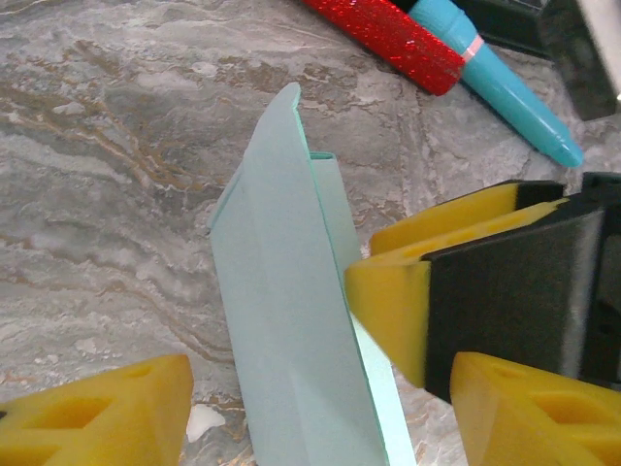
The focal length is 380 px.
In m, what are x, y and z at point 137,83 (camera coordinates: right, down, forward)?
(-0.119, -0.101, 0.253)

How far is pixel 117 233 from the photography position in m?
0.225

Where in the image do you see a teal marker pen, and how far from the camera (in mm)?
[505, 92], 363 mm

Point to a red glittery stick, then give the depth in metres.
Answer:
(388, 34), 0.319 metres

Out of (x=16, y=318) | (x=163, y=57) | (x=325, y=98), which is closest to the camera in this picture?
(x=16, y=318)

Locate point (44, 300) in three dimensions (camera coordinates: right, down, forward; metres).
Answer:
(-0.145, 0.036, 0.202)

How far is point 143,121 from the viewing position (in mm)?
248

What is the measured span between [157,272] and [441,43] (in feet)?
0.968

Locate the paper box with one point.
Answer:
[291,330]

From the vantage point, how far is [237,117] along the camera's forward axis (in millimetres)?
276

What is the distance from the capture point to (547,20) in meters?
0.124

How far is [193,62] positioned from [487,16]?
303 mm

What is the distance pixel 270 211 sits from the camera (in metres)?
0.147

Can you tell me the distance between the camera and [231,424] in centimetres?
22.1

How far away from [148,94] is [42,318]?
0.153m

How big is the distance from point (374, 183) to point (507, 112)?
0.179 metres

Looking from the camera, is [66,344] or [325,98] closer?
[66,344]

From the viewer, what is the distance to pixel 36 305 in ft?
0.657

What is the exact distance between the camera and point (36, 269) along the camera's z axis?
0.204m
